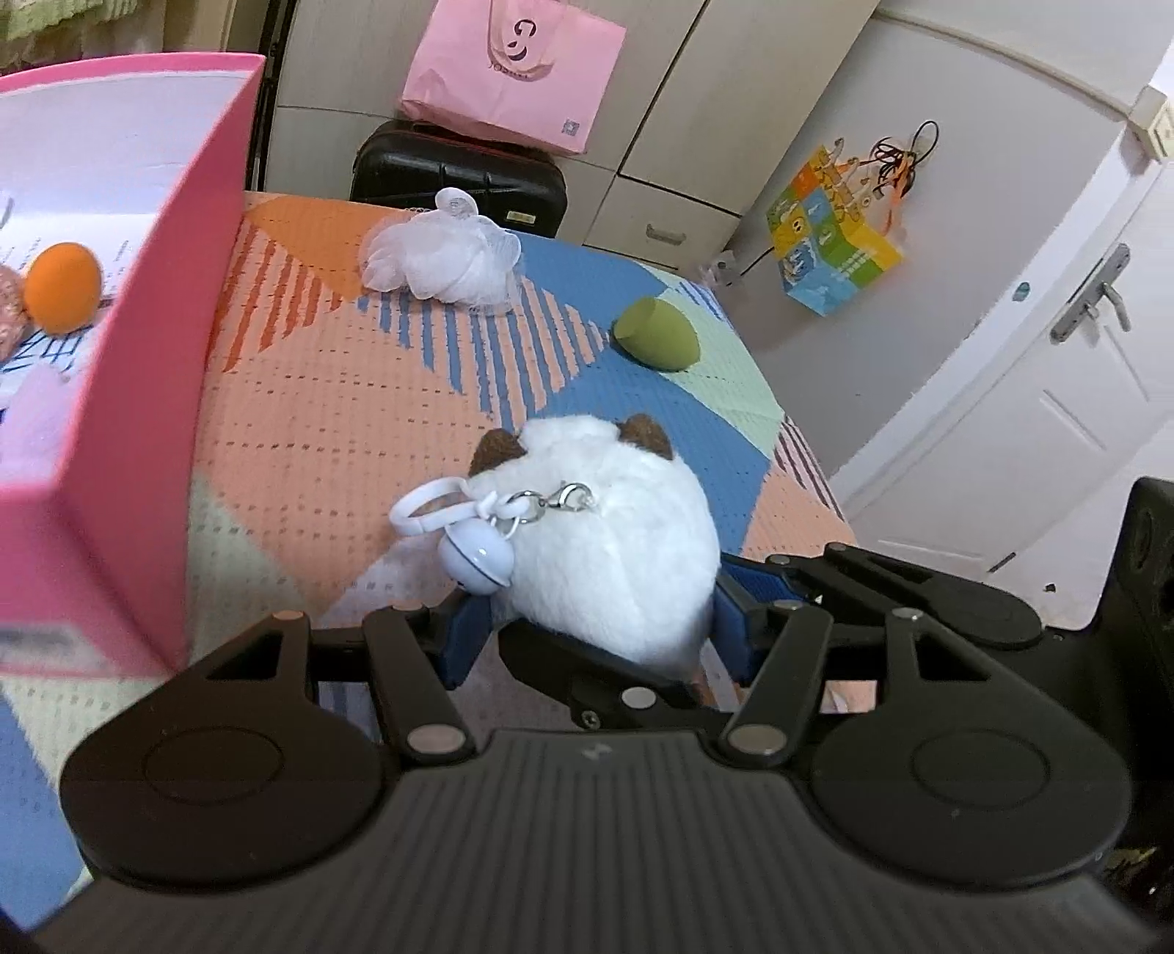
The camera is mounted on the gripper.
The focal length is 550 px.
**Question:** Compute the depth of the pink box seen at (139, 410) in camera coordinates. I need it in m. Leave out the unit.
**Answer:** 0.101

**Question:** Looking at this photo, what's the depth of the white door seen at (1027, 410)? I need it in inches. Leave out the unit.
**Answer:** 30.3

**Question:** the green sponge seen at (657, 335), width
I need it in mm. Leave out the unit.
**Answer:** 54

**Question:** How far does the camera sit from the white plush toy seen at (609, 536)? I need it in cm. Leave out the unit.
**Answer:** 12.7

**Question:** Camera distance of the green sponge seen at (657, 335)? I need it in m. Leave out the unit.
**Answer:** 0.316

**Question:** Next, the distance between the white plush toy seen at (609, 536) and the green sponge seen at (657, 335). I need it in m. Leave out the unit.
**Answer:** 0.212

